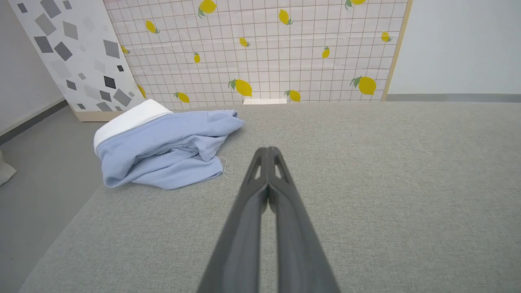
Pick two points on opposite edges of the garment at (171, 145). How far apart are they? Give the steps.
True size ≈ 11.9 cm
Edge pixels: (163, 114), (183, 185)
Apparent size = √((183 − 163)² + (185 − 114)²) = 74 px
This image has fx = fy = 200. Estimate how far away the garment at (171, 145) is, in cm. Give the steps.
Depth = focal length × true size ÷ apparent size = 200 × 11.9 ÷ 74 = 32.2 cm
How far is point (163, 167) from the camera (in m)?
0.30
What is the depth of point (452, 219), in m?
0.22
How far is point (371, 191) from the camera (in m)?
0.25
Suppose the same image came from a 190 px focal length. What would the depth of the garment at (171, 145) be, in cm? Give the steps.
Depth = focal length × true size ÷ apparent size = 190 × 11.9 ÷ 74 = 30.6 cm
